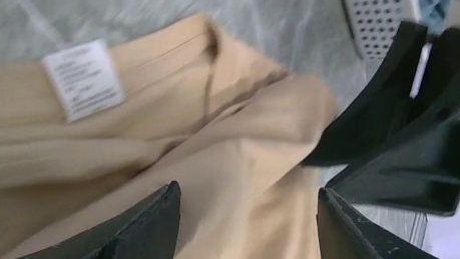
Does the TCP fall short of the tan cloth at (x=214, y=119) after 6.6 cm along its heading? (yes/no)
Yes
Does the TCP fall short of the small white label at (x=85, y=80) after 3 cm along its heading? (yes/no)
Yes
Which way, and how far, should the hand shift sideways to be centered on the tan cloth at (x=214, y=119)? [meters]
left: 0.026
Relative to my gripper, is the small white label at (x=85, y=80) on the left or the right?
left
